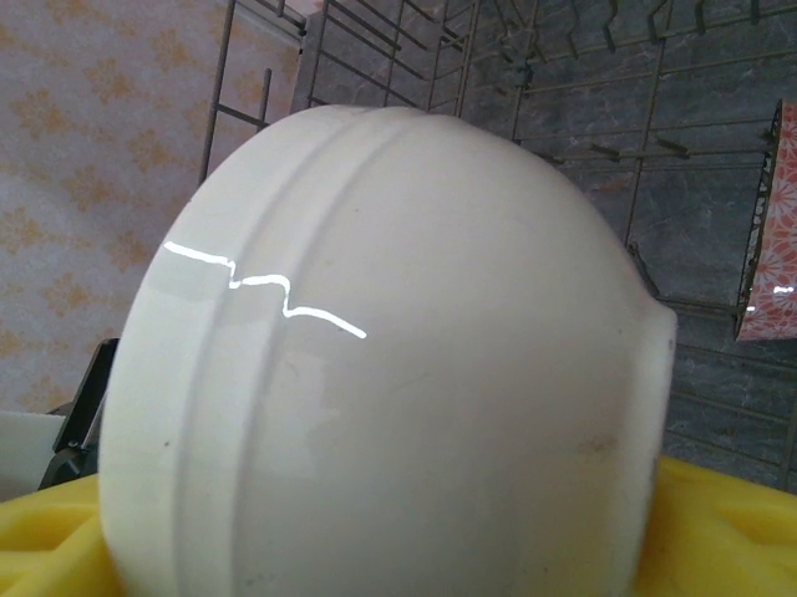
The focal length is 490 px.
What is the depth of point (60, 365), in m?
0.64
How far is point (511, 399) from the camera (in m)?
0.06
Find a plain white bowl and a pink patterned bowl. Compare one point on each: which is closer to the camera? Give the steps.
Plain white bowl: at (399, 361), depth: about 5.3 cm
Pink patterned bowl: at (766, 236), depth: about 19.3 cm
Comparison: 5.3 < 19.3
Closer to the camera: plain white bowl
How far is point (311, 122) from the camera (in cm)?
7.1
